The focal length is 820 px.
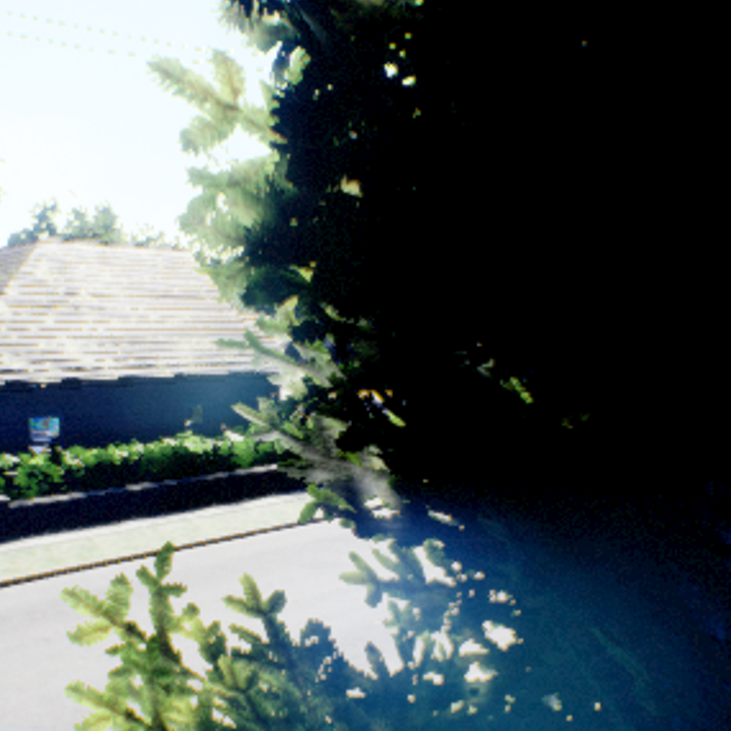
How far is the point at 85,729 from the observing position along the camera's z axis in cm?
296

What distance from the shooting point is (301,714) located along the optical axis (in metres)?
3.18

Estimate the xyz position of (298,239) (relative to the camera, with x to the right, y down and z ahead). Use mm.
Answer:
(-198, -352, 2416)

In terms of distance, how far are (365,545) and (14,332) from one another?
471 inches

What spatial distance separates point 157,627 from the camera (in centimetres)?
346

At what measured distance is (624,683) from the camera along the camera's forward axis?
327cm

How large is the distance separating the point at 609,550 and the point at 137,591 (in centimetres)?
1285

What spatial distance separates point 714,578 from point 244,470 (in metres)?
20.6

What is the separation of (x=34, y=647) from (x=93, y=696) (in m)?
9.79

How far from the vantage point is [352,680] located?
3310mm

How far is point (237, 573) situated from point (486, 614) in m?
11.9

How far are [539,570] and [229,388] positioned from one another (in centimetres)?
2406

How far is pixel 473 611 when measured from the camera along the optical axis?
14.7ft

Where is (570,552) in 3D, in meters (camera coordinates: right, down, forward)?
(0.74, 0.69, 2.99)

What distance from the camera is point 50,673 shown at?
34.8 feet

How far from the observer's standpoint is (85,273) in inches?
1045

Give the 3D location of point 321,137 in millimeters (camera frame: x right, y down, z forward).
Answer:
(-126, -602, 2304)

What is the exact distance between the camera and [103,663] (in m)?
11.0
